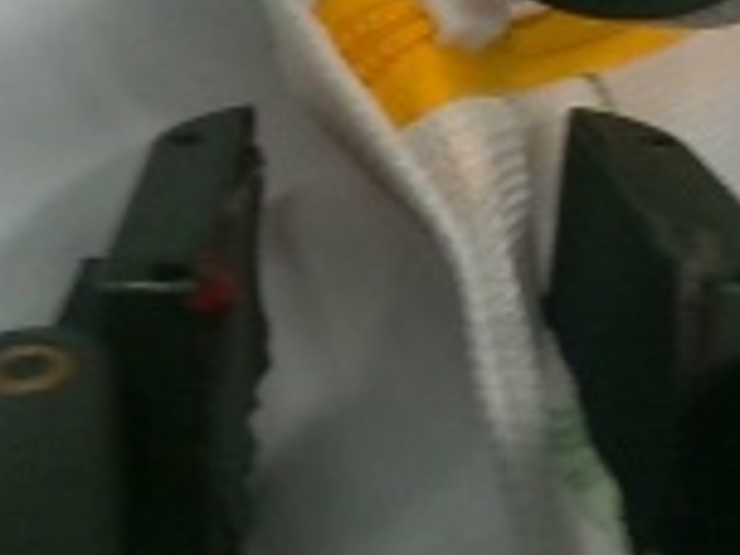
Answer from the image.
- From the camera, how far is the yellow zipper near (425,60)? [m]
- 0.089 m
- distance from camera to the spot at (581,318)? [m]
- 0.089 m
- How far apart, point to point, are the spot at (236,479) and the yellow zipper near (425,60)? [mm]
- 37 mm
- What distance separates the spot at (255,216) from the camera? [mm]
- 90 mm
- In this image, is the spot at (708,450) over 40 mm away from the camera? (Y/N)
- Y
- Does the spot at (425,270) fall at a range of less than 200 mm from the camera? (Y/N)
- Y
